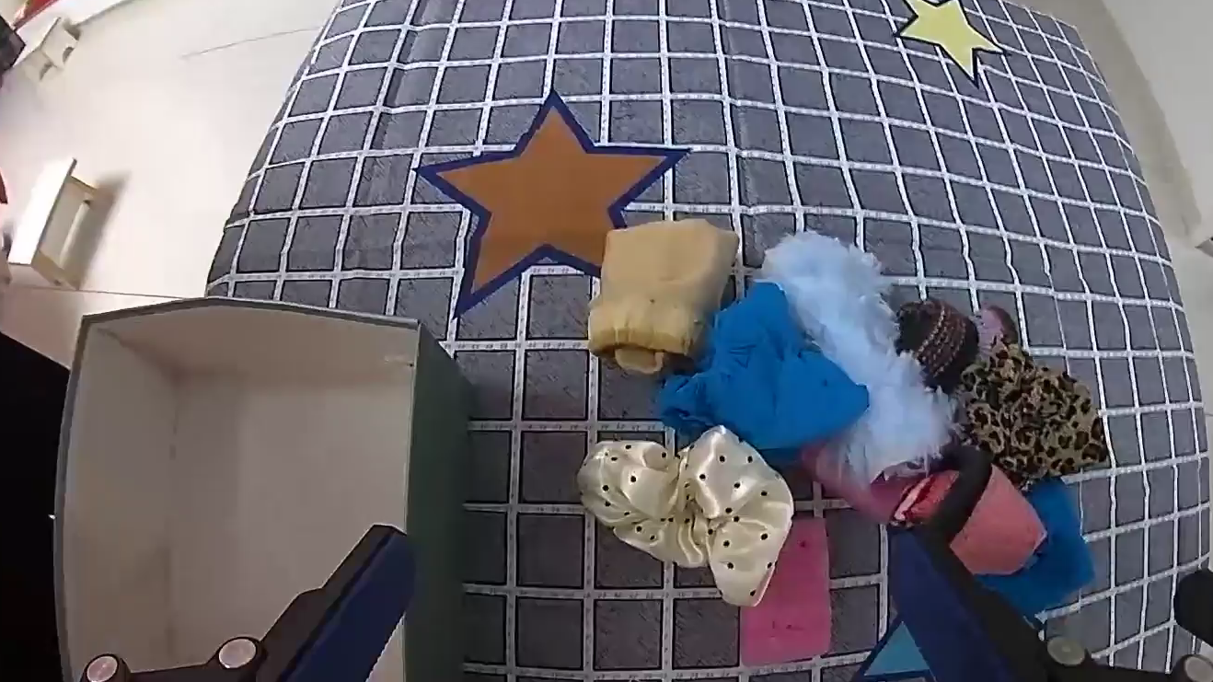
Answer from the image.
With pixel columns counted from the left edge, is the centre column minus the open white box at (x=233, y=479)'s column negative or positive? Positive
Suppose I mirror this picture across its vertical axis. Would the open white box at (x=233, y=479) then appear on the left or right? Right
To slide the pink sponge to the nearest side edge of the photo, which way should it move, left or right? Right
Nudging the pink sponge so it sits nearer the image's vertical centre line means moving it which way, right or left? Left
